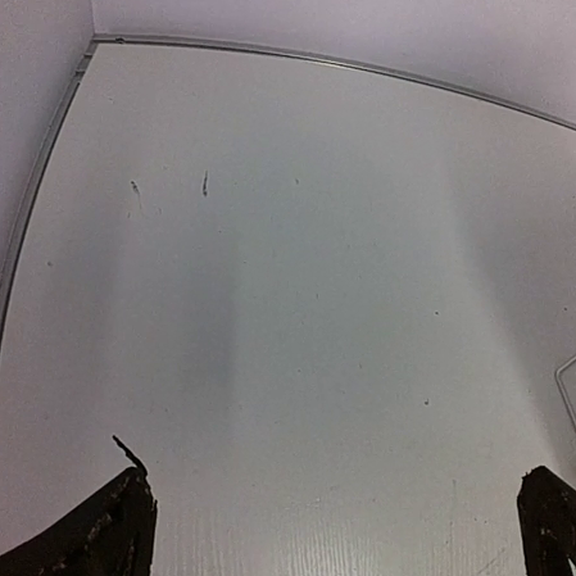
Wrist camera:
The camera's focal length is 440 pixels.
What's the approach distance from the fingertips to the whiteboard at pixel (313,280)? 25.9 centimetres
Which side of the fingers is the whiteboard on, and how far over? 2.4 centimetres left
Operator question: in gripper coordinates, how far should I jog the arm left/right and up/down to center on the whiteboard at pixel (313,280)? 2.4 centimetres left and 7.3 centimetres down
